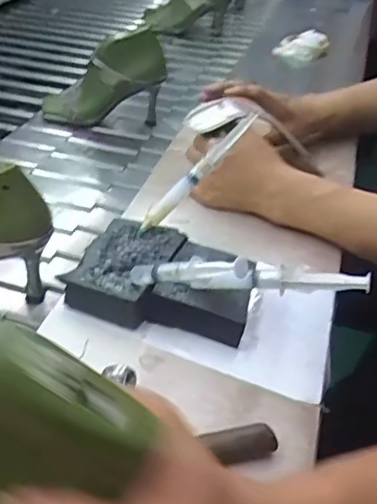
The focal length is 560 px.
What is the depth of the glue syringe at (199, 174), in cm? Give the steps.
Edge pixels: (256, 114), (139, 232)
Real size ~ 16.2 cm
Apparent size = sqrt((256 - 139)**2 + (232 - 114)**2) = 166 px
Distance from the camera = focal length * real size / apparent size = 560 * 16.2 / 166 = 54.7 cm
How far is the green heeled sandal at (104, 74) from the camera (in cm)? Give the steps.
Edge pixels: (42, 101), (156, 101)
Real size ~ 19.5 cm
Apparent size = 156 - 42 = 114 px
Distance from the camera = focal length * real size / apparent size = 560 * 19.5 / 114 = 95.8 cm
